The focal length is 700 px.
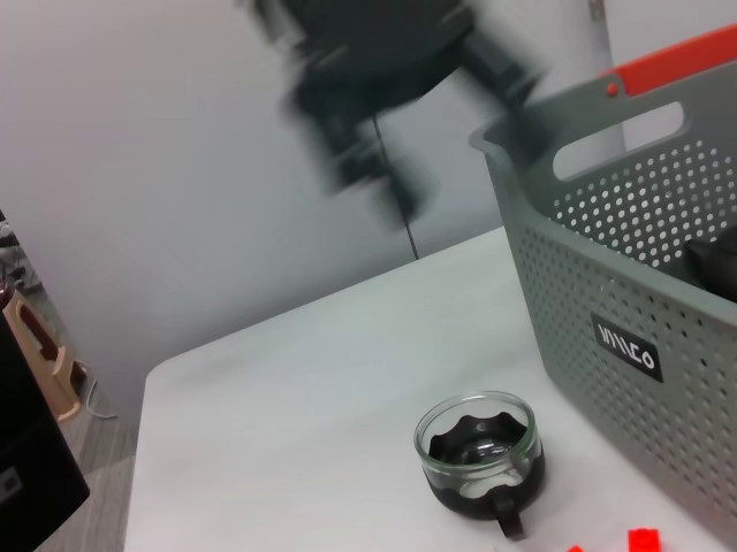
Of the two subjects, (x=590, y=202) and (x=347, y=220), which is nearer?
(x=590, y=202)

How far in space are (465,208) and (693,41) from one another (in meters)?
0.35

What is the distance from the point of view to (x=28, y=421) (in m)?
0.71

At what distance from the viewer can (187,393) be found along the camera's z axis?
2.231 ft

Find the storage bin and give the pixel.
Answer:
(645, 254)

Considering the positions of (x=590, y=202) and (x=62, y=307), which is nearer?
(x=590, y=202)

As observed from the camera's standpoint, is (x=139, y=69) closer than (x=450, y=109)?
Yes

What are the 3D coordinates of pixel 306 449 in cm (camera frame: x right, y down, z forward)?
(-5.3, 13.1, 53.9)

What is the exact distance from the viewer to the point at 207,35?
0.68 meters

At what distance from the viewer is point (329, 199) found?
77.3 centimetres

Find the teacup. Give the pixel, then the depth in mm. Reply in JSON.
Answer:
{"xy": [478, 450], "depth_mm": 455}

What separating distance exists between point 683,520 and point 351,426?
249 mm

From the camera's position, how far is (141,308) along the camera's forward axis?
0.77 metres

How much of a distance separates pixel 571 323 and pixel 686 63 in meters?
0.23

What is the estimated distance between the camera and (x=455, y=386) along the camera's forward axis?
0.55 metres

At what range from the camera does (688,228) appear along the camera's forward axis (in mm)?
543

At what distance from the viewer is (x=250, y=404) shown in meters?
0.62

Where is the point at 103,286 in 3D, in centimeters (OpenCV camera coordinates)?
(-29.3, 0.8, 75.7)
